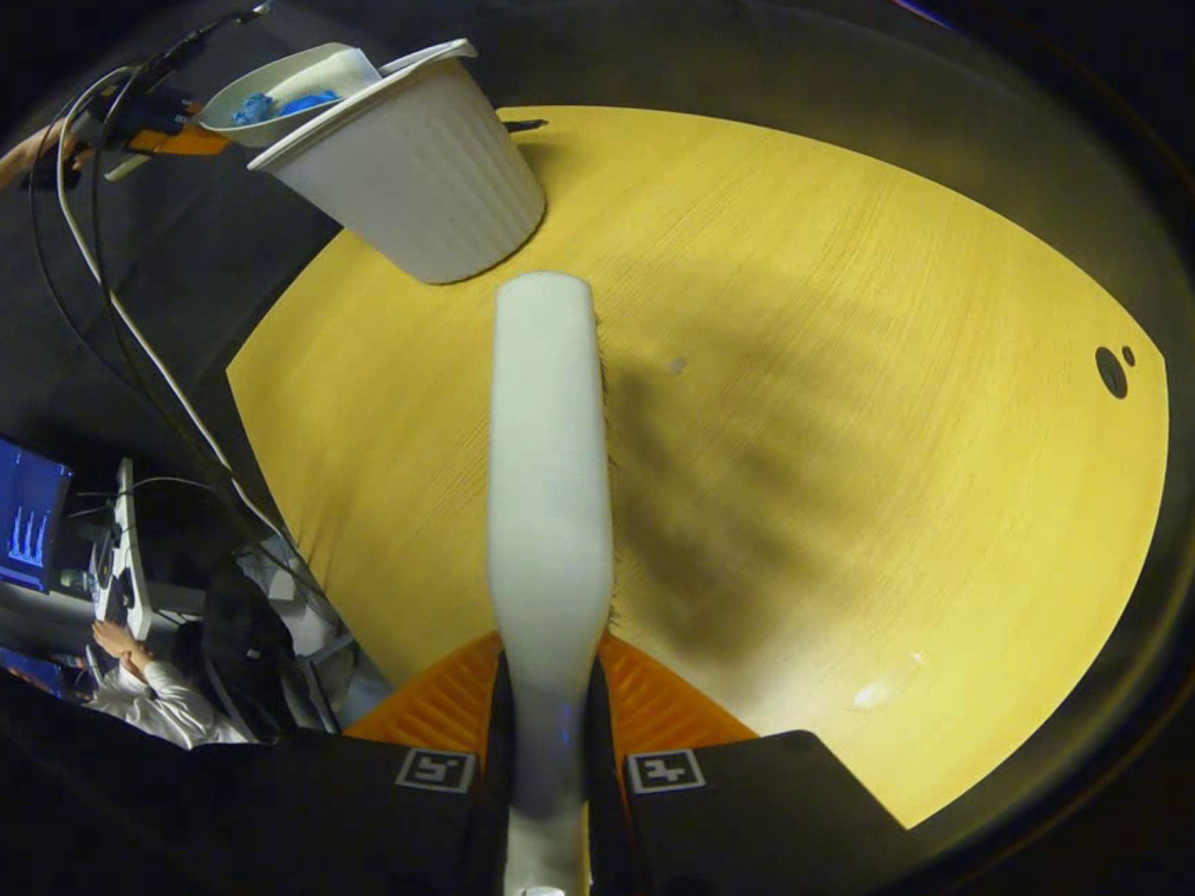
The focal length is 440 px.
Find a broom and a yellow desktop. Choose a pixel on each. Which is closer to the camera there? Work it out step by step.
Broom: pixel (549, 495), depth: about 9.8 cm
Yellow desktop: pixel (833, 427), depth: about 18.8 cm
Compare the depths: 9.8 < 18.8
Closer to the camera: broom
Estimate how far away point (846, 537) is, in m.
0.170
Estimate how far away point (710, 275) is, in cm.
24.4
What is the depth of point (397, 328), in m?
0.338
